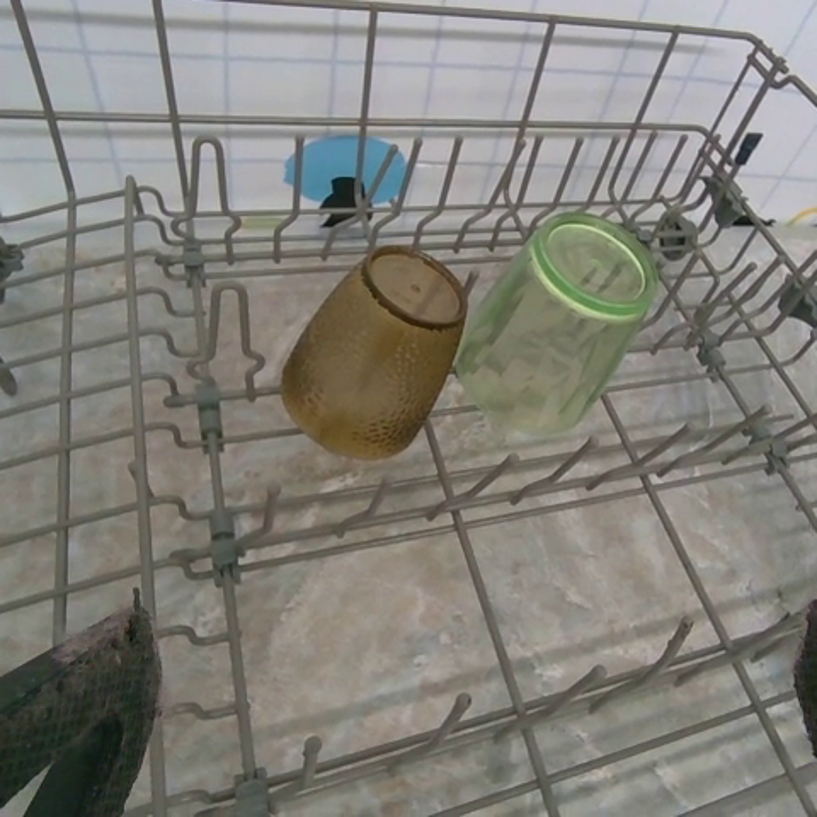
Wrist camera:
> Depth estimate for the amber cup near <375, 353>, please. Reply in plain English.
It's roughly 276 millimetres from the lens.
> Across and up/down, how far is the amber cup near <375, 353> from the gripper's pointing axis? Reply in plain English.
Shift 42 millimetres left and 32 millimetres down.
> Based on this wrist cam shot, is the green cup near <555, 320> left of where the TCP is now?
no
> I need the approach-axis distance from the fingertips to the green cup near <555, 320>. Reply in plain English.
217 millimetres ahead.
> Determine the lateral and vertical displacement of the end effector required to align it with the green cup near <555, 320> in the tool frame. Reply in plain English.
Go 36 millimetres right and 29 millimetres down.
